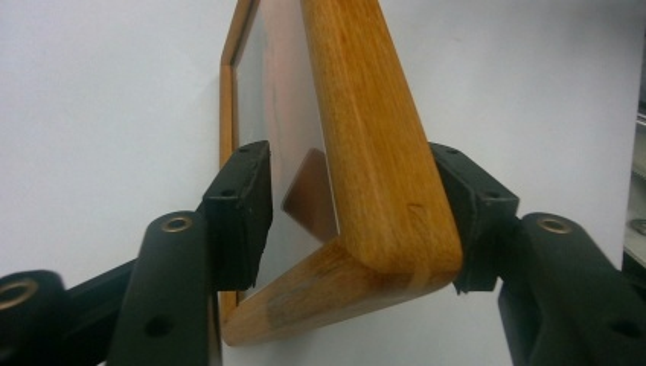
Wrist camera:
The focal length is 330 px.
Comparing the spot at pixel (x=402, y=229) with the spot at pixel (x=130, y=41), the object at greater depth is the spot at pixel (x=130, y=41).
In camera coordinates, the spot at pixel (x=428, y=343) has a depth of 0.153 meters.
The distance from the camera to the spot at pixel (x=518, y=321) comes out to 0.071 meters.
The estimated depth of the spot at pixel (x=54, y=104) from the camera is 0.215 meters.
